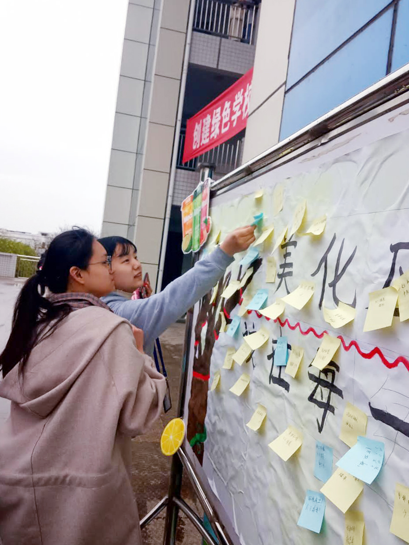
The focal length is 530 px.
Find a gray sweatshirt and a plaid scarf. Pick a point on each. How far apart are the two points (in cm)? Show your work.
Gray sweatshirt: at (170, 297), depth ≈ 160.1 cm
Plaid scarf: at (77, 300), depth ≈ 145.0 cm
Difference across the image ≈ 24.4 cm
Depth difference = 160.1 - 145.0 = 15.1 cm
Straight-line distance = √(difference across the image² + depth difference²) = √(24.4² + 15.1²) = 28.7 cm
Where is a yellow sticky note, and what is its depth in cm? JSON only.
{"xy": [380, 309], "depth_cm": 94.4}
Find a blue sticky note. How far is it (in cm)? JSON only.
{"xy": [364, 459], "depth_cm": 95.1}
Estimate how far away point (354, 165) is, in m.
1.04
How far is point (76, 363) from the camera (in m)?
1.31
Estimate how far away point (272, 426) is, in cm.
120.3
